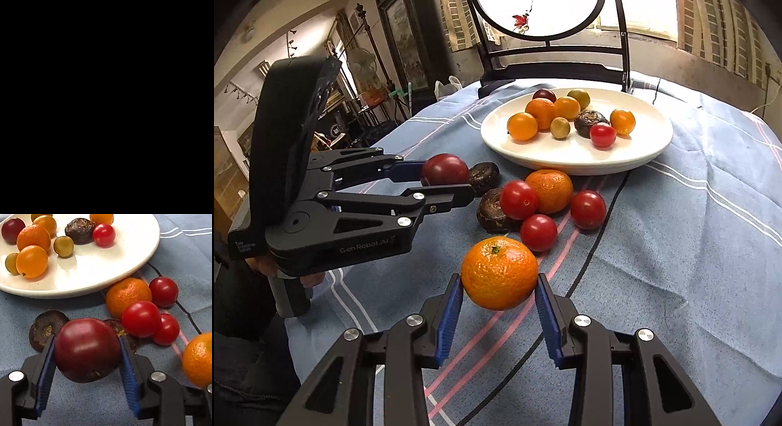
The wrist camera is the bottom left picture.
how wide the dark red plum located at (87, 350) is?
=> roughly 3.6cm
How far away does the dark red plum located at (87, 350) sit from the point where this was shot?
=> roughly 9.2cm
